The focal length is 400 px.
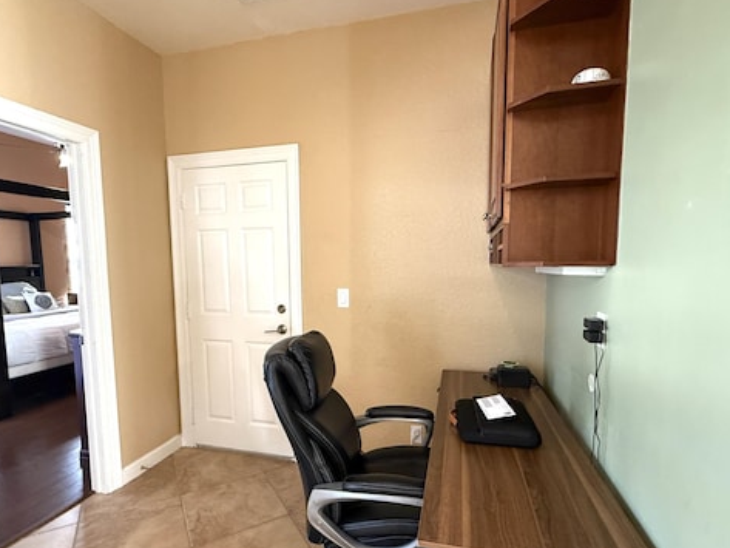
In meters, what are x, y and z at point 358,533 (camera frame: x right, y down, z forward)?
(-0.02, 0.91, 1.33)

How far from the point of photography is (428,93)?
8.24ft

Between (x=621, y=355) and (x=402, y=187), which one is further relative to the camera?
(x=402, y=187)

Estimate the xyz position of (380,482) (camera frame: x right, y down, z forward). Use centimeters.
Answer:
(5, 69, 127)

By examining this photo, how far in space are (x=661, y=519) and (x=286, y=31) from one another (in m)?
3.03

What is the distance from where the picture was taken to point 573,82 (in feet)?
4.25

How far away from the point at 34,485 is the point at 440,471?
2.73 metres

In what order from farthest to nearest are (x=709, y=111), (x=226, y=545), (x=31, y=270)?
(x=31, y=270)
(x=226, y=545)
(x=709, y=111)

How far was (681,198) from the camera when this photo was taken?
0.92 m

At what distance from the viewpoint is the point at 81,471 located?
2627 millimetres

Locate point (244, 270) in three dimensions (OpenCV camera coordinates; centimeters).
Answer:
(-86, -1, 285)

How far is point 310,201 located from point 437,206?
83 cm

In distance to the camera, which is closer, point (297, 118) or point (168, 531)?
point (168, 531)

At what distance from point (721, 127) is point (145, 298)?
9.71ft

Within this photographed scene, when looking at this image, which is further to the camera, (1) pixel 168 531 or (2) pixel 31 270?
(2) pixel 31 270

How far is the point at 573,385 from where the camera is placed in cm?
168

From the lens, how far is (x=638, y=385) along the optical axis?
1078 mm

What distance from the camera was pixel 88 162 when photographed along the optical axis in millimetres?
2353

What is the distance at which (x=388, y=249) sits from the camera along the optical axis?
2598 mm

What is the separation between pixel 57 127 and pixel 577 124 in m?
2.49

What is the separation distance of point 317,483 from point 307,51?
2543 millimetres

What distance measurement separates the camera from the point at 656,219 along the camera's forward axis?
3.38 feet

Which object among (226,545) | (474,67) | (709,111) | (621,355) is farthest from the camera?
(474,67)
